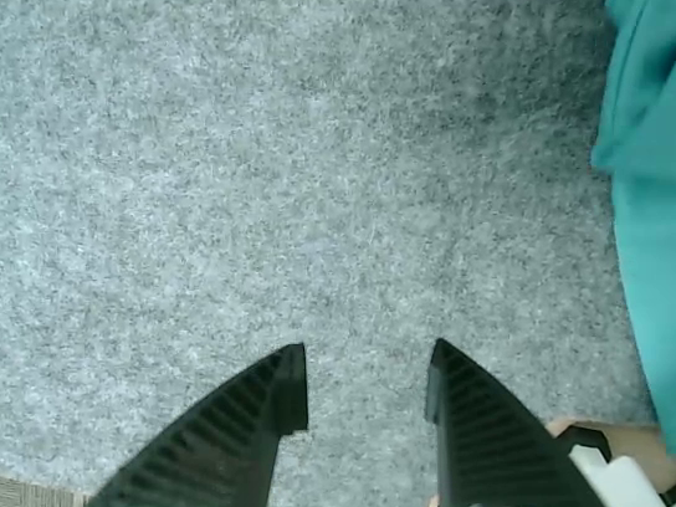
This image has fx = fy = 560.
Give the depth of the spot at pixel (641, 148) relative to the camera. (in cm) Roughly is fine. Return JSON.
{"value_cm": 19}

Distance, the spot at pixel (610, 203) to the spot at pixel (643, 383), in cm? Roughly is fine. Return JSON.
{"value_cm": 7}

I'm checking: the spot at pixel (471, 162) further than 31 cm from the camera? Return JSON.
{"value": false}

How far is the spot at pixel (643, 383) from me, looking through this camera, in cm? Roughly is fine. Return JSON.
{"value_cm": 22}

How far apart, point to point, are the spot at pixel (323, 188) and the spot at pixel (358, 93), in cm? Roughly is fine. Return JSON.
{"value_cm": 4}

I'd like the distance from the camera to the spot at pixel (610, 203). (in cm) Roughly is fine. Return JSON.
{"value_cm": 20}

